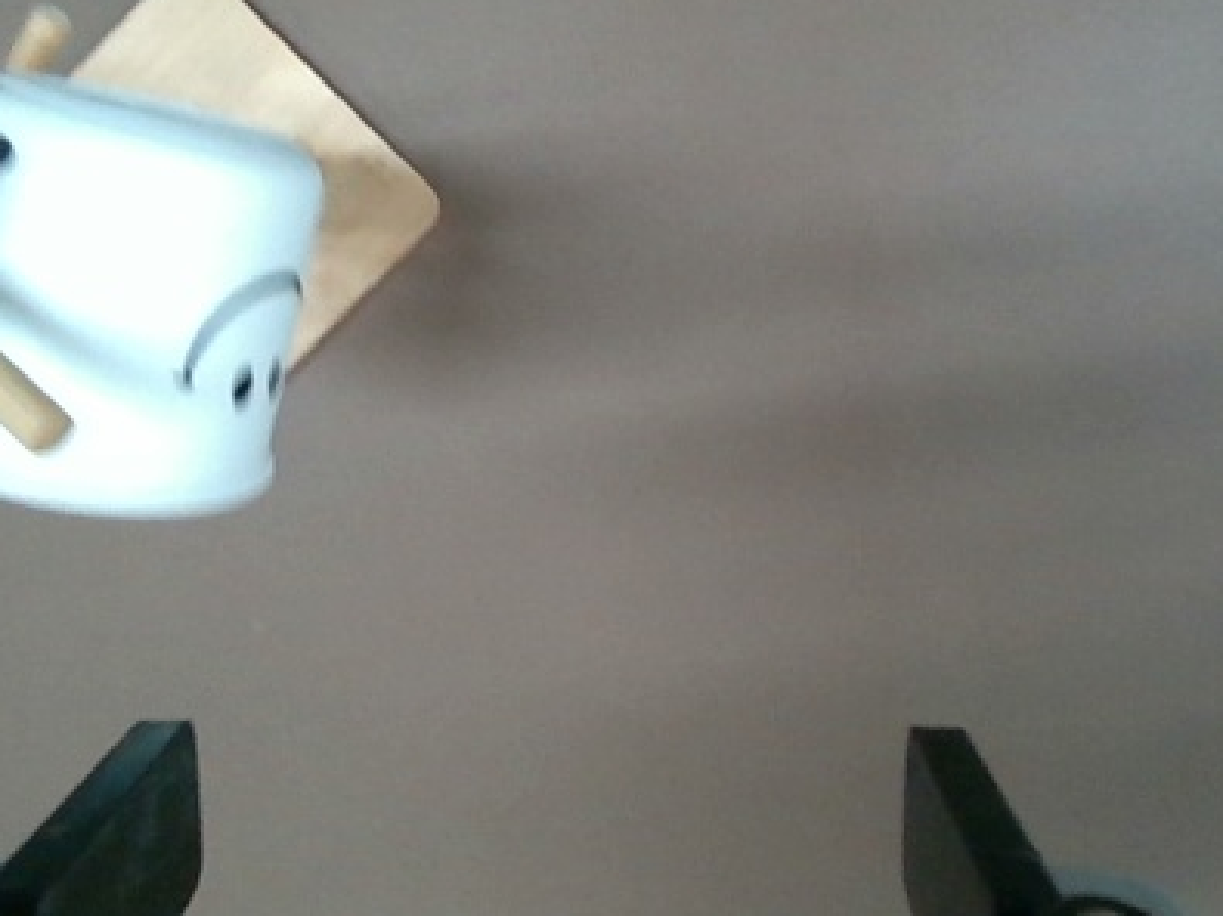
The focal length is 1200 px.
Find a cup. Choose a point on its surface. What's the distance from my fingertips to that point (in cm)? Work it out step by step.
Where the fingertips would meet: pixel (553, 791), depth ~ 16.4 cm
Cup: pixel (119, 239), depth ~ 27.4 cm
Forward = object depth - fingertip depth = 27.4 - 16.4 = 11.0 cm
Right of the fingertips ~ -10.6 cm
Down from the fingertips ~ -8.5 cm
Distance = sqrt(forward**2 + right**2 + down**2) = sqrt(11.0**2 + (-10.6)**2 + (-8.5)**2) = 17.5 cm
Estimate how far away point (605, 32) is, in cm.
55.3
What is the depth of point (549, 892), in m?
0.585
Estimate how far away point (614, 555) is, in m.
0.573
